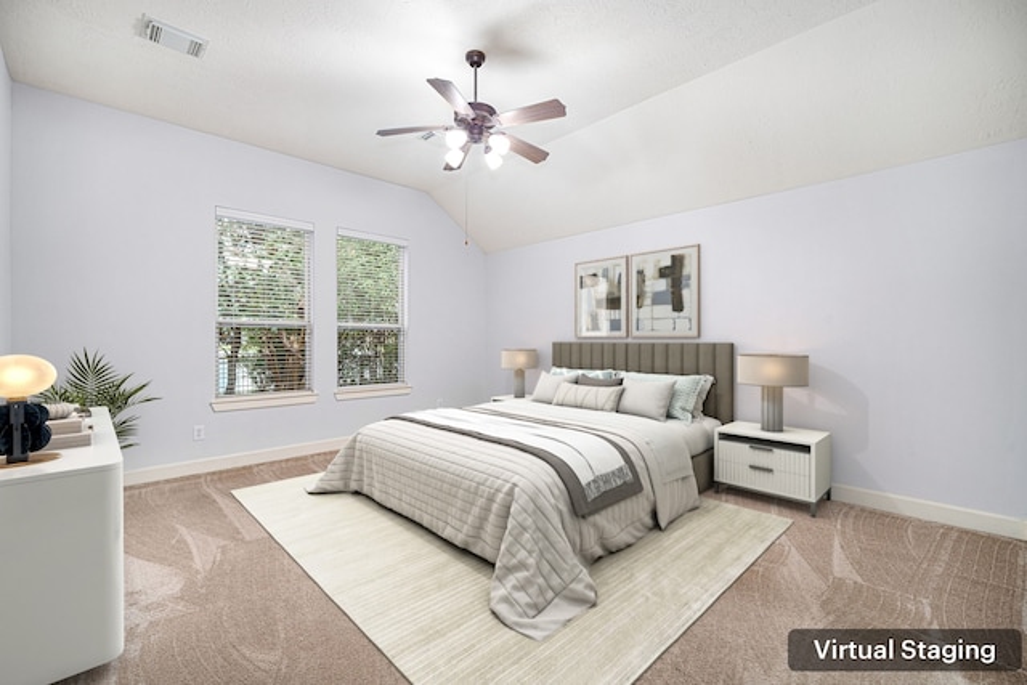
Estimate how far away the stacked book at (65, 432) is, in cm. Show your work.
Opposite edges: (51, 432), (92, 432)
True size ≈ 16.7 cm
Size in pixels = 92 − 51 = 41 px
Focal length ≈ 460 px
Distance from the camera = focal length × true size ÷ size in pixels = 460 × 16.7 ÷ 41 = 187.4 cm
